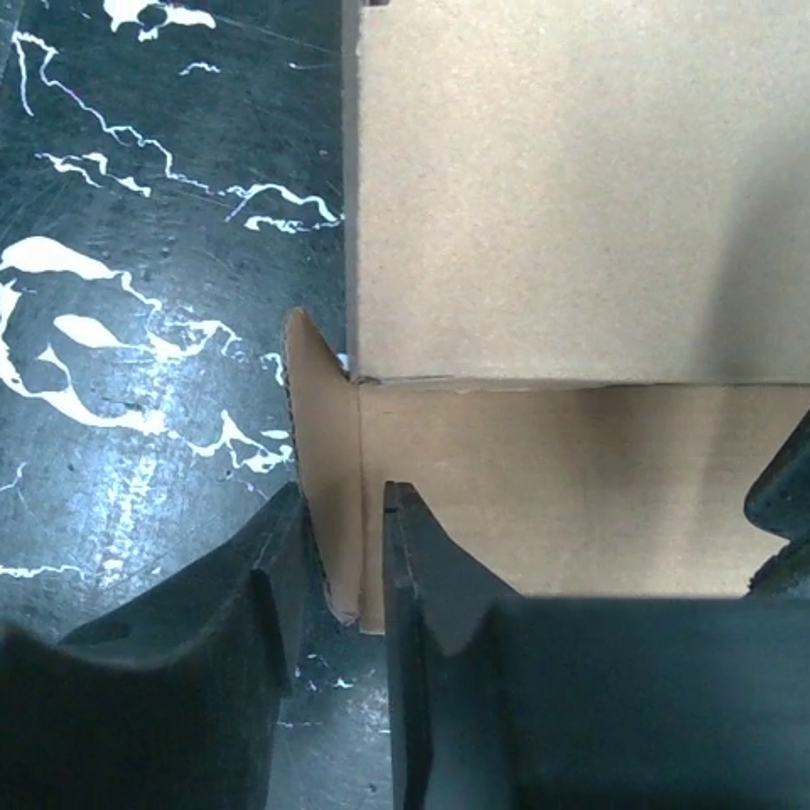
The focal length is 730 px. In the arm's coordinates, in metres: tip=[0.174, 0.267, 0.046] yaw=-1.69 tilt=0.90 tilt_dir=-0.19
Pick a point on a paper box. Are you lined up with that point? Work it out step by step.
Paper box: pixel (576, 186)
Spot straight below the gripper: (339, 492)
Offset right in the picture ~ 0.058 m
Offset up in the picture ~ 0.072 m
Picture right, in the arm's axes = (cos(yaw), sin(yaw)) = (cos(-1.69), sin(-1.69)) = (-0.119, -0.993)
Picture up, in the arm's axes = (-sin(yaw), cos(yaw)) = (0.993, -0.119)
Move = offset right * picture right + offset up * picture up = 0.058 * (-0.119, -0.993) + 0.072 * (0.993, -0.119) = (0.065, -0.066) m
Target = tip + move = (0.174, 0.267) + (0.065, -0.066) = (0.239, 0.201) m
Distance to move = sqrt(0.065**2 + (-0.066)**2) = 0.093 m
Lined up (within 0.02 m)? 0.093 >= 0.02, so no
